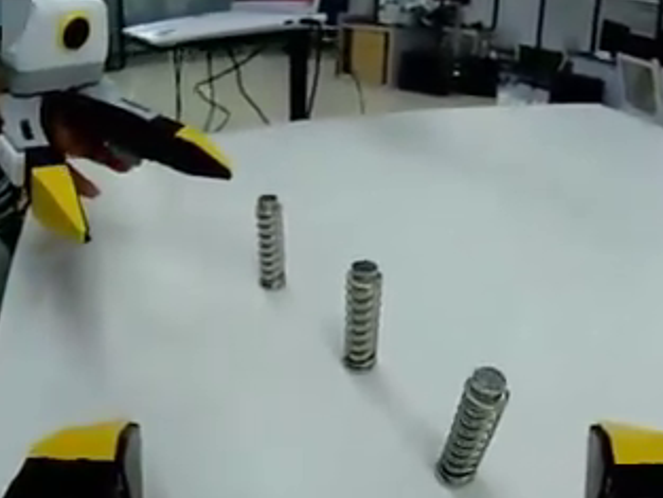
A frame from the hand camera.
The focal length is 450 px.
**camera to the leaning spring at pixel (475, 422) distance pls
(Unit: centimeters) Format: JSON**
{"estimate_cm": 13.7}

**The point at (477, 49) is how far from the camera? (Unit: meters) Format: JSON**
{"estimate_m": 4.525}

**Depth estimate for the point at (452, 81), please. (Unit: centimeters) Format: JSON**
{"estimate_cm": 455.1}

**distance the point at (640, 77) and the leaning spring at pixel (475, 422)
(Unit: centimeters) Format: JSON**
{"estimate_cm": 257.3}

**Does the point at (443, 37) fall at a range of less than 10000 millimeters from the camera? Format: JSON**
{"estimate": true}

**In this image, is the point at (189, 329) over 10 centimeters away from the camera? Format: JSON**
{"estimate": true}

